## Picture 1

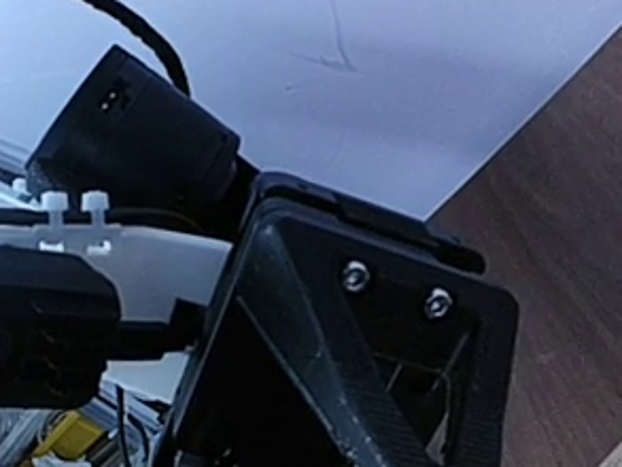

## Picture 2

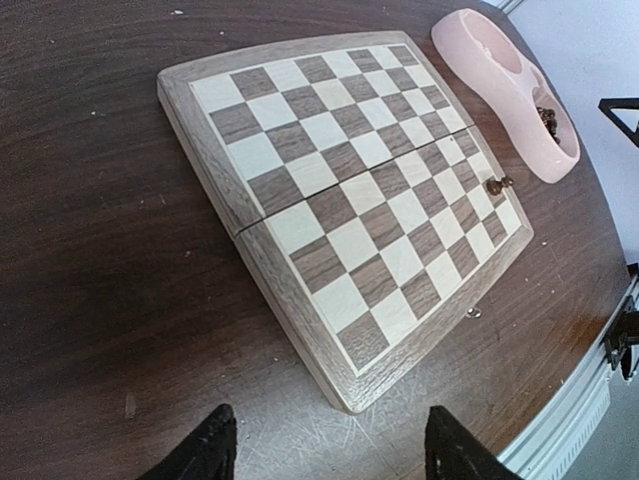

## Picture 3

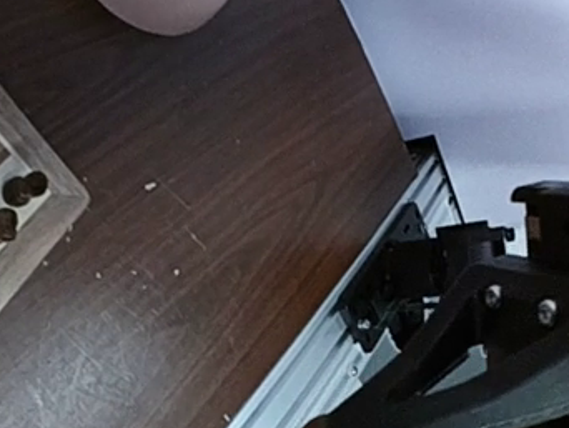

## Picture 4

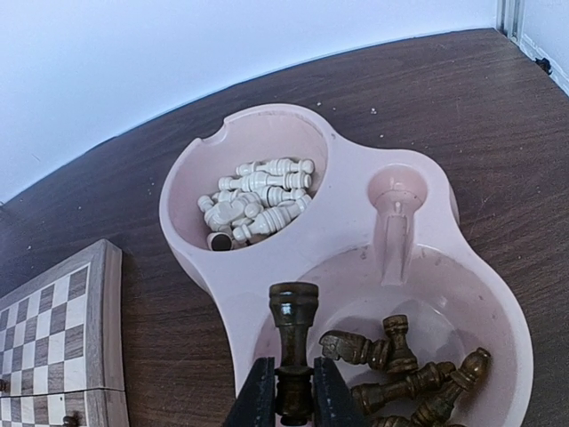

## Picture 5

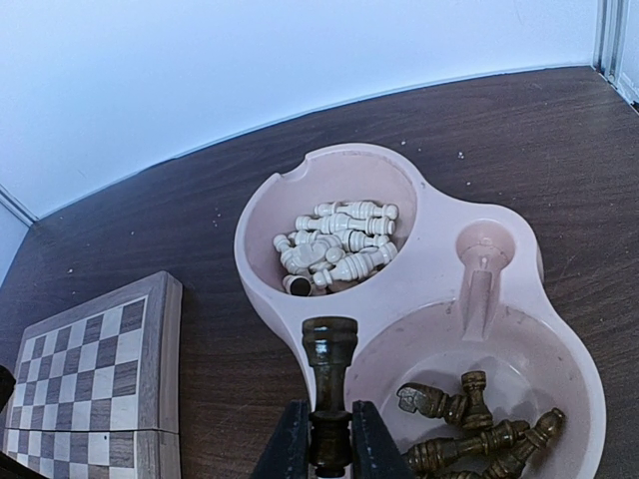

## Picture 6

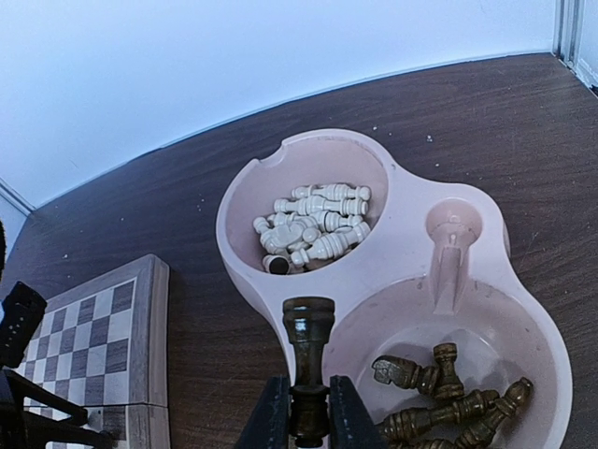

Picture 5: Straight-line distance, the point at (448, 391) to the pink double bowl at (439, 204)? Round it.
11 cm.

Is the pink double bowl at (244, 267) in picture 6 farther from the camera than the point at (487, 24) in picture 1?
No.

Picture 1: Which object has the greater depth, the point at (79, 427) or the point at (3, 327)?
The point at (79, 427).

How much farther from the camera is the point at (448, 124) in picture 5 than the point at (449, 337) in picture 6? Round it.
14 cm.

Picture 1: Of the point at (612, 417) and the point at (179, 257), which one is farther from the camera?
The point at (612, 417).

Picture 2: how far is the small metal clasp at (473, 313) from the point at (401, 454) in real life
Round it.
14 cm.

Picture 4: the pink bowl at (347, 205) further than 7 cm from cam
Yes.

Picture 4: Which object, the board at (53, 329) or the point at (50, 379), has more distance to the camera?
The board at (53, 329).

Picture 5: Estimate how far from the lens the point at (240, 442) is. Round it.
20 cm.

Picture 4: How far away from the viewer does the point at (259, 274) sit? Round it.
15 cm.

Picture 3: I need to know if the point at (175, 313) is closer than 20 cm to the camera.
No.

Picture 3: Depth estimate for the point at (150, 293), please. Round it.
38 cm.

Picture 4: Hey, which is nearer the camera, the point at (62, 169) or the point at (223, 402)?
The point at (223, 402).

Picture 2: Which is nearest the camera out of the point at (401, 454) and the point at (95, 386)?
The point at (95, 386).

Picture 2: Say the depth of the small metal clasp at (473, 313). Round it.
28 cm.

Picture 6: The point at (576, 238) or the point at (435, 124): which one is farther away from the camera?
The point at (435, 124).

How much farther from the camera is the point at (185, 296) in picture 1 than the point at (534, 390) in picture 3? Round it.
7 cm.

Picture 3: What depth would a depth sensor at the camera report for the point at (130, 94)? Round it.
39 cm.

